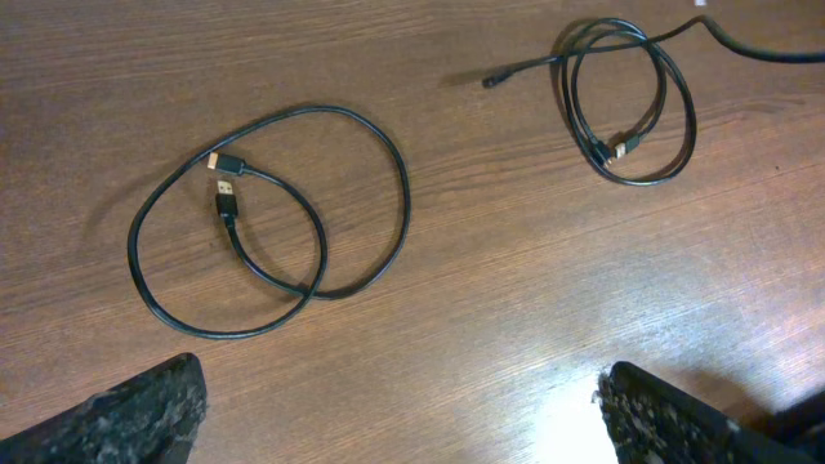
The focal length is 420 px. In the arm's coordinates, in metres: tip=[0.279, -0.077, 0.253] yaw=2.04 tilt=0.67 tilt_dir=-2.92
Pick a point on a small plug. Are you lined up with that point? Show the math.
Small plug: at (224, 163)
Spot straight below the gripper: (350, 331)
Gap right in the image ≈ -0.108 m
Gap up in the image ≈ 0.134 m
Image right, in the arm's axes = (cos(yaw), sin(yaw)) = (cos(2.04), sin(2.04)) = (-0.452, 0.892)
Image up, in the arm's axes = (-sin(yaw), cos(yaw)) = (-0.892, -0.452)
Move = gap right × image right + gap up × image up = -0.108 × (-0.452, 0.892) + 0.134 × (-0.892, -0.452) = (-0.071, -0.157) m
Target = tip + move = (0.279, -0.077) + (-0.071, -0.157) = (0.208, -0.234) m
Distance to move = √((-0.071)² + (-0.157)²) = 0.172 m
Lined up (within 0.02 m)? 0.172 ≥ 0.02, so no
